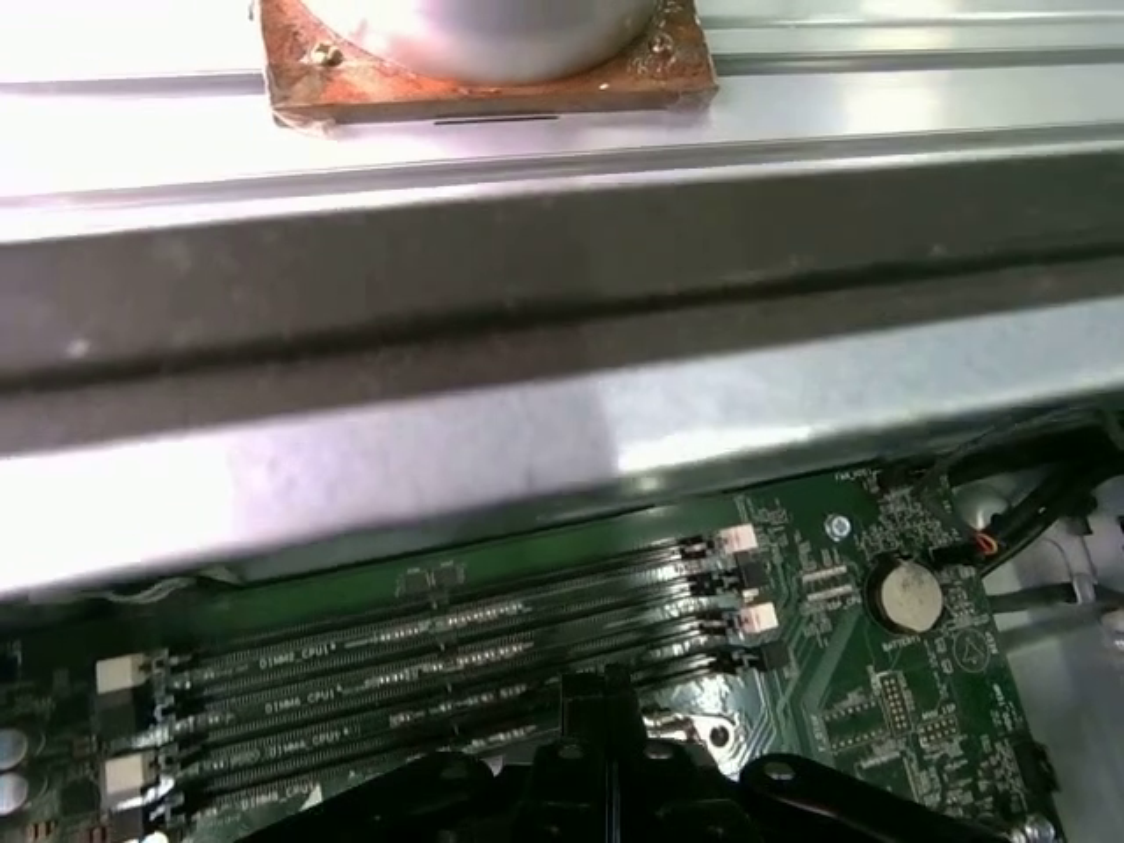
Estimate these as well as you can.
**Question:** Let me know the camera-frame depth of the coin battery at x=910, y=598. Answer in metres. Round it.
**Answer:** around 0.20m

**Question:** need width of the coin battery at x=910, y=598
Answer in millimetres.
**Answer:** around 24mm

